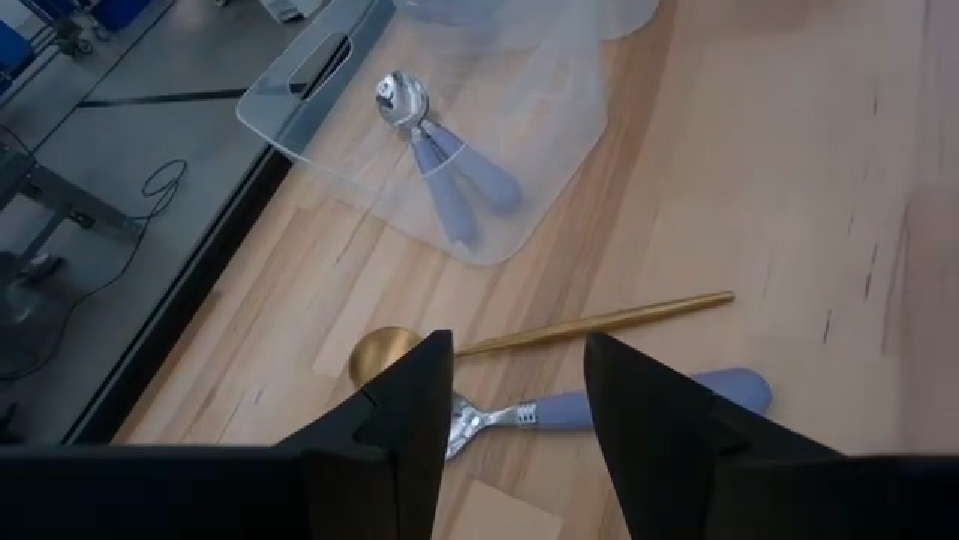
Scanning the image from right to left, would you reach the gold spoon at 387,342 before or after the gripper?
Answer: After.
If this photo were mirrored horizontally, which would appear on the right, the gold spoon at 387,342 or the gold handle at 637,315?
Answer: The gold spoon.
If the camera were rotated 180 degrees about its viewing axis, would the gold handle at 637,315 appear to the left of the gripper?
Answer: Yes.
